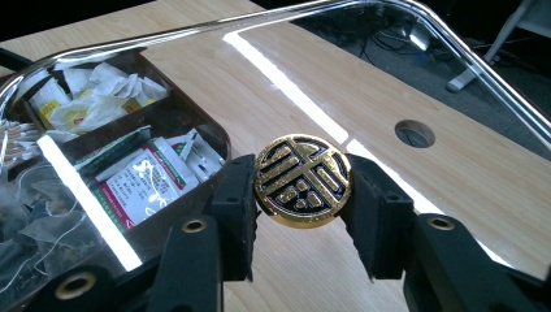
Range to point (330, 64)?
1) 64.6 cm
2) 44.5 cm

2

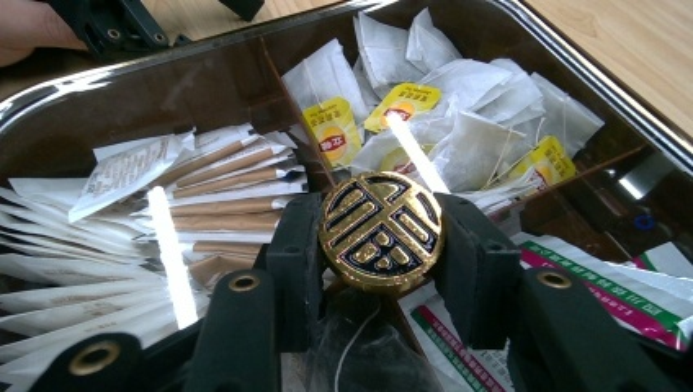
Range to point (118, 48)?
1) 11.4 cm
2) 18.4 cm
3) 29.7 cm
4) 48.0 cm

2

